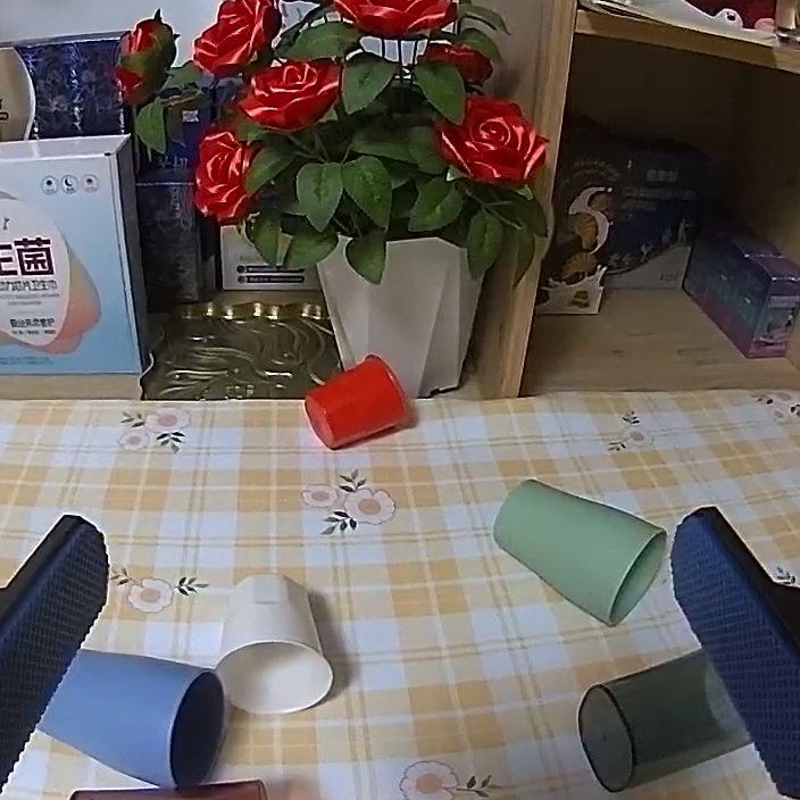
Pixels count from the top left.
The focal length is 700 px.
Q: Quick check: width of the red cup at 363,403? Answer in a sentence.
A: The width of the red cup at 363,403 is 7.9 centimetres.
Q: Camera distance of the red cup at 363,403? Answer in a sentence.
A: In camera coordinates, the red cup at 363,403 has a depth of 56.1 centimetres.
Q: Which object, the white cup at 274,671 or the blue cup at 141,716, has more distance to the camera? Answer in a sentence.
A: Comparing the white cup at 274,671 with the blue cup at 141,716, the object at greater depth is the white cup.
